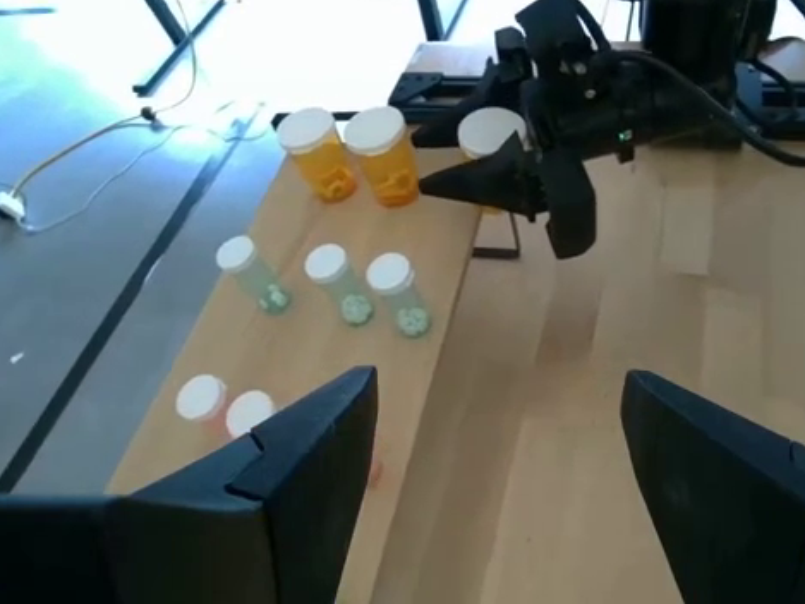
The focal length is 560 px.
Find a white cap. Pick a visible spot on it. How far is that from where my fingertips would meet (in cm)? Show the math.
Where the fingertips would meet: pixel (502, 397), depth ≈ 11.0 cm
White cap: pixel (375, 126), depth ≈ 42.2 cm
Ahead = object depth − fingertip depth = 42.2 − 11.0 = 31.2 cm
Right of the fingertips ≈ -6.8 cm
Down from the fingertips ≈ -15.1 cm
Straight-line distance = √(ahead² + right² + down²) = √(31.2² + (-6.8)² + (-15.1)²) = 35.3 cm
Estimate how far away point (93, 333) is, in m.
1.70
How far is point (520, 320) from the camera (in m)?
0.55
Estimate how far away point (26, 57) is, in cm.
289.3
